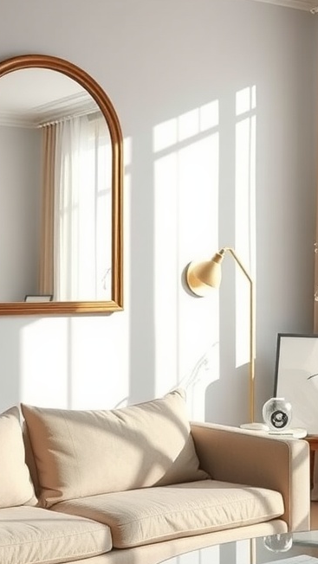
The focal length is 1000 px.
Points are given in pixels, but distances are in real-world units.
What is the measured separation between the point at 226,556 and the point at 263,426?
1.85 metres

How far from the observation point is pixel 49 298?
4.68m

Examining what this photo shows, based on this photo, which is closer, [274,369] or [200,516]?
[200,516]

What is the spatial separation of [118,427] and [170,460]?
287 millimetres

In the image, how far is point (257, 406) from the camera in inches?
218

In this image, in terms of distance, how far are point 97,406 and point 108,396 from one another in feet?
0.27

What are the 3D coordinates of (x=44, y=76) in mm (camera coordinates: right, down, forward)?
(-534, -961, 4703)

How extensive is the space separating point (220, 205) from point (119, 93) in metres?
0.83

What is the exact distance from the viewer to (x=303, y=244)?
5.71 m

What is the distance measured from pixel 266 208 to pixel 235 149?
39cm

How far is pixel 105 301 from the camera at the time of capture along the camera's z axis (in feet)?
16.0

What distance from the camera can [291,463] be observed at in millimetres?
4261

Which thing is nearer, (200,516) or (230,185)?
(200,516)

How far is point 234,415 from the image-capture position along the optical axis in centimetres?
539

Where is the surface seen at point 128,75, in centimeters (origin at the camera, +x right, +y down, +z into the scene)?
(-15, -102, 497)

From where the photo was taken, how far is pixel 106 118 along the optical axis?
16.0 ft

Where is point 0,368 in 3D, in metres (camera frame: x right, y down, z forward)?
(-0.72, 0.39, 4.56)

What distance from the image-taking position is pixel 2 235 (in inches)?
180

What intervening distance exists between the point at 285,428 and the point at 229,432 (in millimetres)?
437

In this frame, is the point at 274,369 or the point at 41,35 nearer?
the point at 41,35

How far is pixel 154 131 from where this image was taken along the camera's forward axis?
16.6 ft
